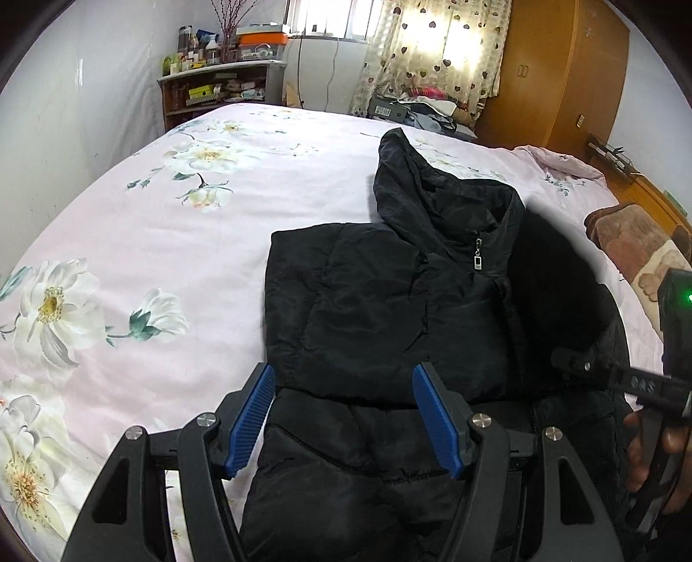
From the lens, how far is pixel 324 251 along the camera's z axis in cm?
22.7

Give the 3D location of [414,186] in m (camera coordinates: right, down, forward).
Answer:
(0.106, -0.161, 0.354)

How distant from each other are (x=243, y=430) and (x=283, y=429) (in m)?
0.088

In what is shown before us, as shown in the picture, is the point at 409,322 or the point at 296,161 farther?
the point at 296,161

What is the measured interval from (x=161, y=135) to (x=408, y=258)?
1.723 meters

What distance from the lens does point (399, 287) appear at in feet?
0.724

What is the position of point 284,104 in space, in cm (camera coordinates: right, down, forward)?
(-36.3, -122.5, 134.9)

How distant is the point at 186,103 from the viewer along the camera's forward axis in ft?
3.480

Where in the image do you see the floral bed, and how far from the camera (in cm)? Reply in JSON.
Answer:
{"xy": [129, 242], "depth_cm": 24.1}

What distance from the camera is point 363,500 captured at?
0.402ft

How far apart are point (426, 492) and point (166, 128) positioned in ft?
6.249

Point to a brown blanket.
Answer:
(640, 246)

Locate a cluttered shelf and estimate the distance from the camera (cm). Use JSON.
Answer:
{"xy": [216, 86], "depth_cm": 107.0}

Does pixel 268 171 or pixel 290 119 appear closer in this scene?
pixel 268 171

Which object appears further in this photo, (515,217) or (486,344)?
(515,217)

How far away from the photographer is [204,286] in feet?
0.784

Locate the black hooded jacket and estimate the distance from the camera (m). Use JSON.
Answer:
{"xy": [389, 311], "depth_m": 0.209}

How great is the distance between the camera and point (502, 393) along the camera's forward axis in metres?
0.180

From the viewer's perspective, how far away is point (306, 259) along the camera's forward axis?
0.733 feet

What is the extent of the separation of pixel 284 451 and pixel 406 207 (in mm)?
305

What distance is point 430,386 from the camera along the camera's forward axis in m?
0.096
